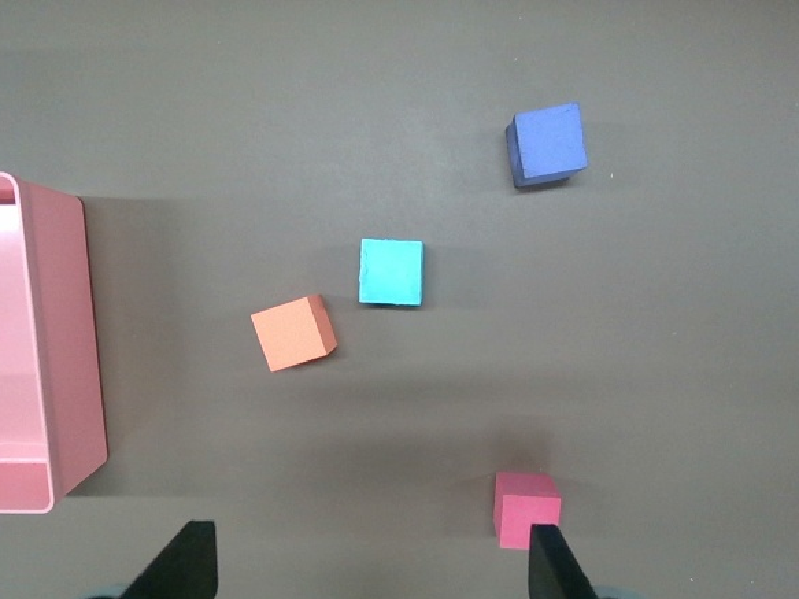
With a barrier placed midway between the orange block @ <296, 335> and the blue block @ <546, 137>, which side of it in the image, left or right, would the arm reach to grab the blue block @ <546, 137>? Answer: right
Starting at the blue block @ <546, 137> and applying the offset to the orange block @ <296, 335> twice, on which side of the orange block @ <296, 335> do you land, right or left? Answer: left
